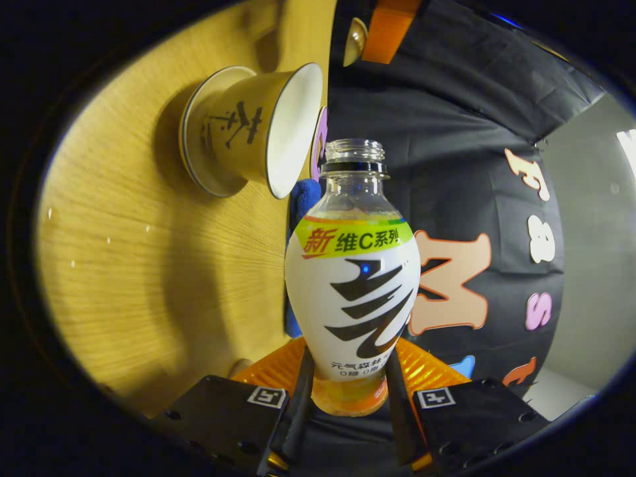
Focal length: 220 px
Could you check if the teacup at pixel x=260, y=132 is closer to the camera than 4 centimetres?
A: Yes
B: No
B: No
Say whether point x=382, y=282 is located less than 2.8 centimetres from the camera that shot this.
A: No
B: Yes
A: No
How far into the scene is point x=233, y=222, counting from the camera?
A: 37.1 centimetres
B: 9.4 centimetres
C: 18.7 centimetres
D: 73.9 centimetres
C: 18.7 centimetres
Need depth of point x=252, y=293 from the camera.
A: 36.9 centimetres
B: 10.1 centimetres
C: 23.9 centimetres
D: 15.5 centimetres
C: 23.9 centimetres
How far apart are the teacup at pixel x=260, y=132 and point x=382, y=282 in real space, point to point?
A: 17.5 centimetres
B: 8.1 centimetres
B: 8.1 centimetres
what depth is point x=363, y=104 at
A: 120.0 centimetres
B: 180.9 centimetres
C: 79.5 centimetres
C: 79.5 centimetres
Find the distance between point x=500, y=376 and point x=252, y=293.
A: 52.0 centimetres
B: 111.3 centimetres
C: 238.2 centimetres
B: 111.3 centimetres
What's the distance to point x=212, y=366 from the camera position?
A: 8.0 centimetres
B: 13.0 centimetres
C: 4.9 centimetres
B: 13.0 centimetres
